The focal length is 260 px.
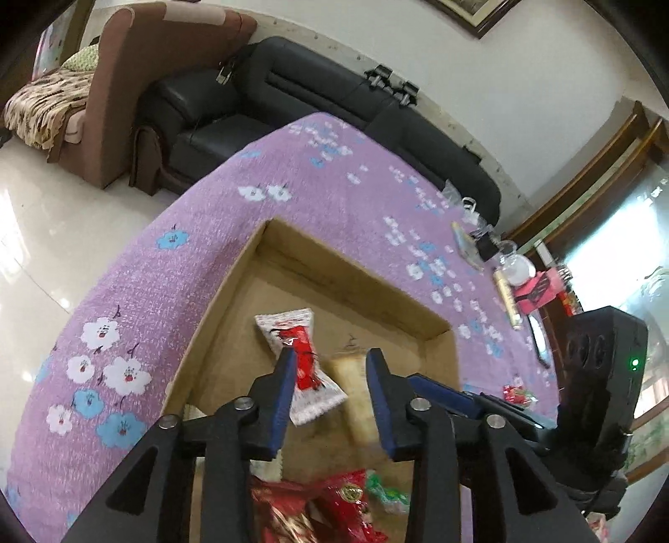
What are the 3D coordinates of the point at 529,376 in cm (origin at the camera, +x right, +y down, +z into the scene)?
(41.6, 18.4, 39.3)

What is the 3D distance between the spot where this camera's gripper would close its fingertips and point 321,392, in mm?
33

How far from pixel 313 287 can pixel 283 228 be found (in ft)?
0.184

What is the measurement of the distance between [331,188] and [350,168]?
11.0cm

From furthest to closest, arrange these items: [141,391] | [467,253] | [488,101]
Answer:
[488,101], [467,253], [141,391]

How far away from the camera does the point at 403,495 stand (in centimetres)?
12.9

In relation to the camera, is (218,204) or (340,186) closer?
(218,204)

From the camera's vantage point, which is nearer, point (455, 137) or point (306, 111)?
point (306, 111)

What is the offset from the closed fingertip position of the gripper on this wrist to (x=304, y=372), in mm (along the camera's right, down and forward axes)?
(-15, 16, 16)

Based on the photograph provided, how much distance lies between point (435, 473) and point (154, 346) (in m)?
0.145

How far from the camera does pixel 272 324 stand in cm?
16.1

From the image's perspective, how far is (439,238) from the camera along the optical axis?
44.0 centimetres

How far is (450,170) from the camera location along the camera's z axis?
128.3cm

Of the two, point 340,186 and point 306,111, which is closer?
point 340,186

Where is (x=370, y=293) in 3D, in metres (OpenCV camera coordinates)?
(0.034, 0.005, 0.217)

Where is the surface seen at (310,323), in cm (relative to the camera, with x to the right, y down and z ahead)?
(-1.4, 2.4, 17.4)

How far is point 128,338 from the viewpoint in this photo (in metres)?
0.111

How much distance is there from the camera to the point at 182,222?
0.562 feet

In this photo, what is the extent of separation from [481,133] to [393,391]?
1830 millimetres

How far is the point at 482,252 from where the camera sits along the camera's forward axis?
0.535m

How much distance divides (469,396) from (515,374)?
12.91 inches

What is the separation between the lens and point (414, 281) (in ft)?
1.014

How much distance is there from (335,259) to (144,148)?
1.204m

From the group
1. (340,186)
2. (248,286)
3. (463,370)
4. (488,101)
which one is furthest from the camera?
(488,101)

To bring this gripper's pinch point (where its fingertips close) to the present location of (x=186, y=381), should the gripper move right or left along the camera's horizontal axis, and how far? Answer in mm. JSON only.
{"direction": "left", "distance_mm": 74}

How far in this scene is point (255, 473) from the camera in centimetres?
10.5

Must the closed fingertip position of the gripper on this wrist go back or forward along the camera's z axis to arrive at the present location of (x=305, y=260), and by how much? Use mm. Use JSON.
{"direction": "forward", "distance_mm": 69}
